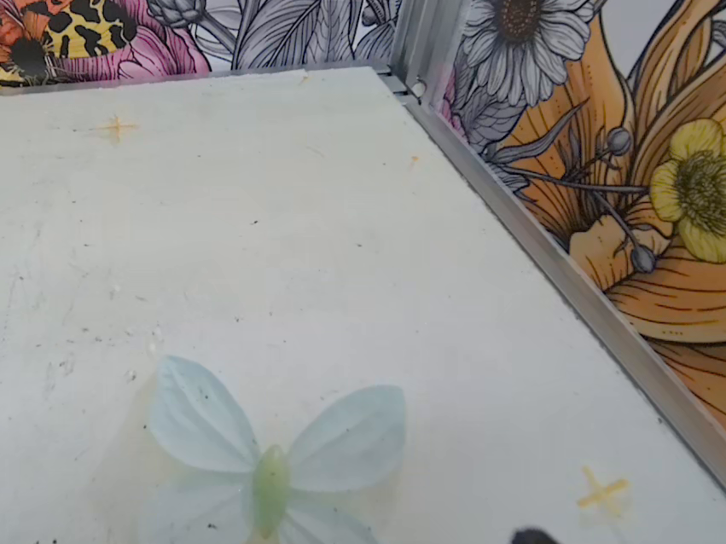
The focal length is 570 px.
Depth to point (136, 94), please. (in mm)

370 mm

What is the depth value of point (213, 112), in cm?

37.2 cm

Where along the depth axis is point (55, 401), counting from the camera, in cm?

21.3 cm

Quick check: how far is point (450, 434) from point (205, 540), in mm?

105 mm

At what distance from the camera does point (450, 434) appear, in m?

0.250 m

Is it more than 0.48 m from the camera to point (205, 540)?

no

